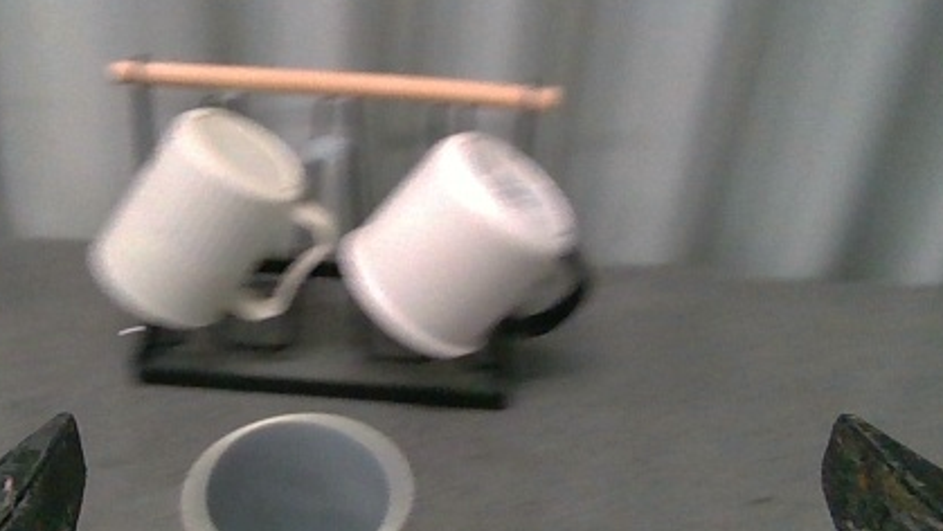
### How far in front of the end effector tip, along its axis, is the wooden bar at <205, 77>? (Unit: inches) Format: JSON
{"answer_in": 16.2}

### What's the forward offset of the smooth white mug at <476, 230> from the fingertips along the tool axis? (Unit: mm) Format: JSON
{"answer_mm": 306}

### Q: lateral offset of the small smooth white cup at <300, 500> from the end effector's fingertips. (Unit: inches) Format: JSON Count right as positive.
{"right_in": -1.5}

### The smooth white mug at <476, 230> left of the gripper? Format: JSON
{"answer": false}

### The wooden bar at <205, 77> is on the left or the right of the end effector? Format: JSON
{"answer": "left"}

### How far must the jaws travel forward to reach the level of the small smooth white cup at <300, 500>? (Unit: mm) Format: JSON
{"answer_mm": 213}

